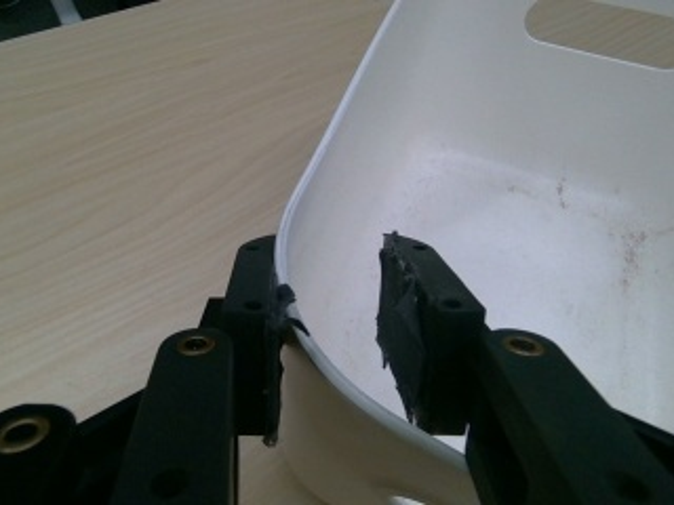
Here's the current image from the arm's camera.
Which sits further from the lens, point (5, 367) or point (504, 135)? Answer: Point (504, 135).
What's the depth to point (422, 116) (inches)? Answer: Approximately 11.7 inches.
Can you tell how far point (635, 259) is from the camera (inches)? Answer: Approximately 10.8 inches.
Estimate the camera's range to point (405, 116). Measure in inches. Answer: Approximately 11.4 inches.
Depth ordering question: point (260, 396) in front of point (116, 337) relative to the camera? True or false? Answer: True.
